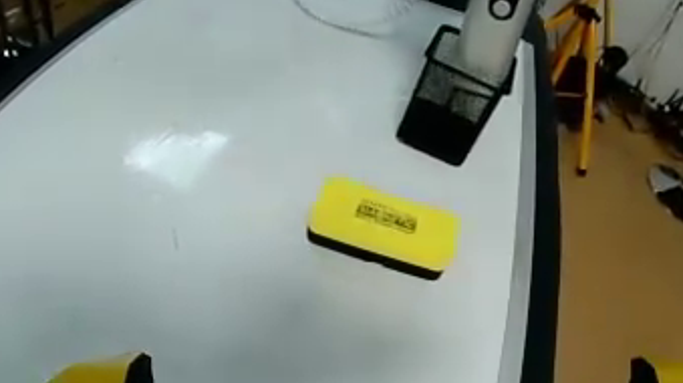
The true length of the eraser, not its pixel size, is 10.8 centimeters.
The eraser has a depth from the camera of 31.0 centimeters.
